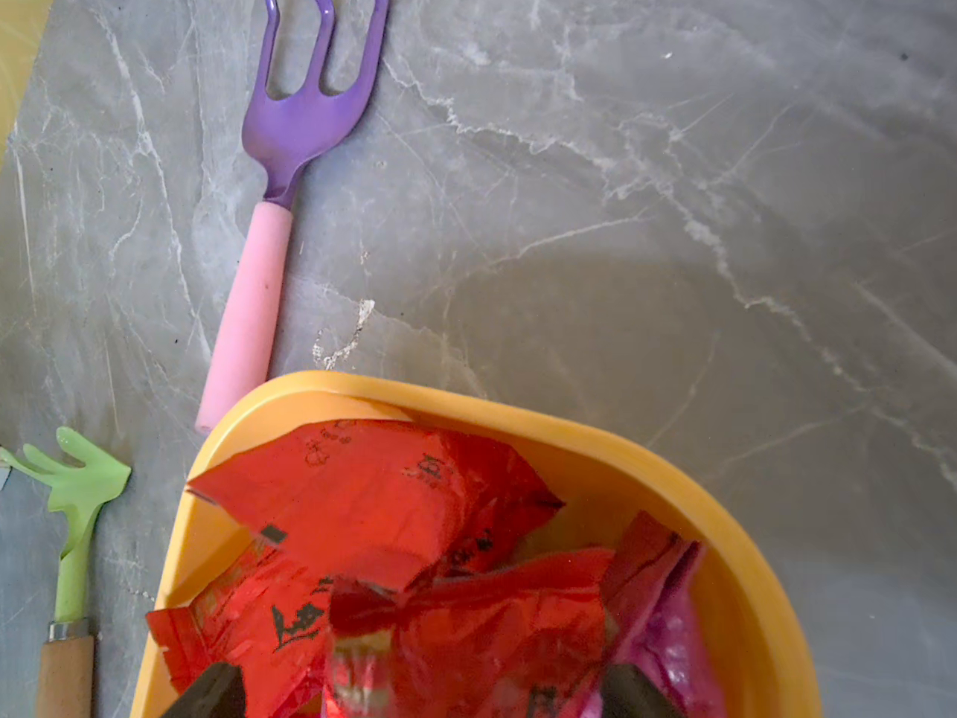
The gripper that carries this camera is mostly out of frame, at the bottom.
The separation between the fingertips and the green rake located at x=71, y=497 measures 276mm.
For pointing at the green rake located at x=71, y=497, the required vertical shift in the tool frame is down.
